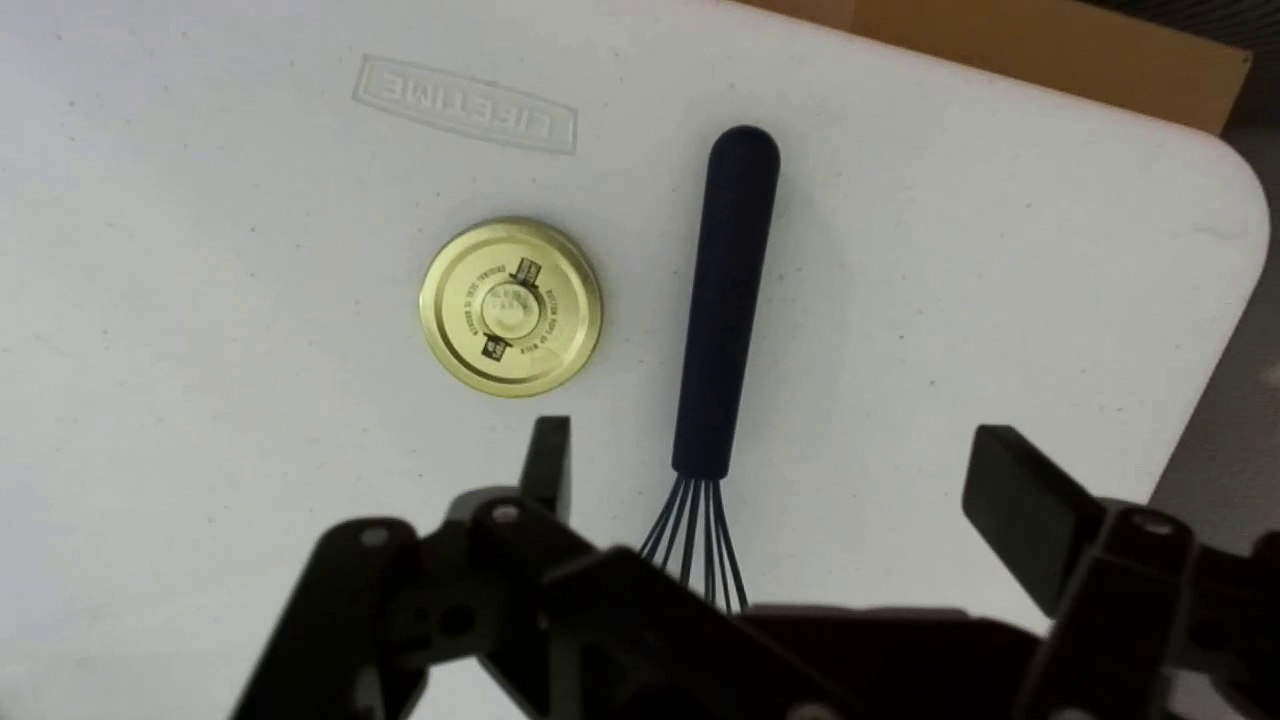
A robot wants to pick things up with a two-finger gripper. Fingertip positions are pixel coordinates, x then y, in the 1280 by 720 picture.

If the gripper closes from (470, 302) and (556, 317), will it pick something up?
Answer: No

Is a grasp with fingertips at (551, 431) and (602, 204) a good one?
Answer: No

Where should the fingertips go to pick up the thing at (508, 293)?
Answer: [[410, 238], [611, 371]]

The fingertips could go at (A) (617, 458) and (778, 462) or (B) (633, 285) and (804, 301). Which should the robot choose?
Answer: B

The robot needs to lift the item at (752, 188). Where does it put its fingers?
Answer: [[658, 298], [778, 311]]

